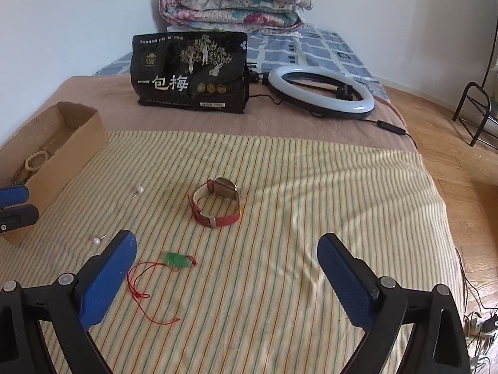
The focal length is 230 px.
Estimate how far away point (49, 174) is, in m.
0.253
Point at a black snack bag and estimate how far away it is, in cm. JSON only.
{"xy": [199, 71], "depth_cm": 38.6}
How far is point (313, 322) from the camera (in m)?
0.166
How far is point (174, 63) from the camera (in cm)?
39.0
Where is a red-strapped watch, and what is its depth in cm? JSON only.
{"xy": [220, 185], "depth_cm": 26.6}
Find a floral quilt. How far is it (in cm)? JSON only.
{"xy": [251, 4], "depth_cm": 86.6}
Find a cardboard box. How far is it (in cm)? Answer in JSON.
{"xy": [70, 123], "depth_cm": 39.5}
